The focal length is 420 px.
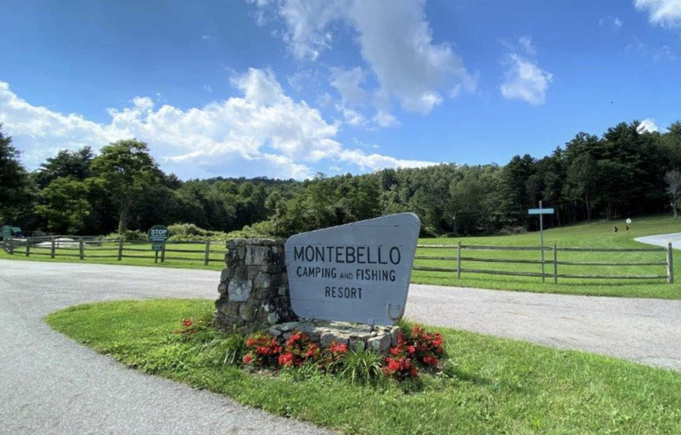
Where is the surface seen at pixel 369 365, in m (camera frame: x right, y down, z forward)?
(0.29, 1.49, 4.18)

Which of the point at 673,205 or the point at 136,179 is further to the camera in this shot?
the point at 673,205

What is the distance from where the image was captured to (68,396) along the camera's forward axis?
3.98 metres

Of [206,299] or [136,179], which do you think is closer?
[206,299]

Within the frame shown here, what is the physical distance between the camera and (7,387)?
4.25 meters

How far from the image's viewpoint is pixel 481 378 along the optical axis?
13.8 feet

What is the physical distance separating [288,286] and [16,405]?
3030mm

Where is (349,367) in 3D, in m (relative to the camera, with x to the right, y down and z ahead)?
(0.09, 1.52, 4.22)

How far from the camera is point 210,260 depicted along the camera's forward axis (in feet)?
62.3

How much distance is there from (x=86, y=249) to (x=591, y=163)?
82.5 metres

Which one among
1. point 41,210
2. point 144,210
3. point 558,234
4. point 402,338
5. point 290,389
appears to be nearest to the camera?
point 290,389

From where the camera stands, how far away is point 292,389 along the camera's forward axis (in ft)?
13.0

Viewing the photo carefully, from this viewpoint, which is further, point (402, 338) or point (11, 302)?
point (11, 302)

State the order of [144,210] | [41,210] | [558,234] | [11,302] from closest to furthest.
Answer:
[11,302] < [41,210] < [558,234] < [144,210]

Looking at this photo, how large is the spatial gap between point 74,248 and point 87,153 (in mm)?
55055

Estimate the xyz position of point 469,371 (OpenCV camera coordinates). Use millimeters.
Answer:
(1363, 1623, 4402)

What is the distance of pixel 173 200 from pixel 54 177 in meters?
17.6

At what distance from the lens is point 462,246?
14.6 metres

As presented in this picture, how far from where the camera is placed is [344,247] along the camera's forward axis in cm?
508

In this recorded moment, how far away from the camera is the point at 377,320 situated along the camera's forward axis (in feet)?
15.7

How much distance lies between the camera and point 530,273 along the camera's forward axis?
515 inches

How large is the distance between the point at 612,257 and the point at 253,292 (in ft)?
76.6

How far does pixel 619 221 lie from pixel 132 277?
256 feet
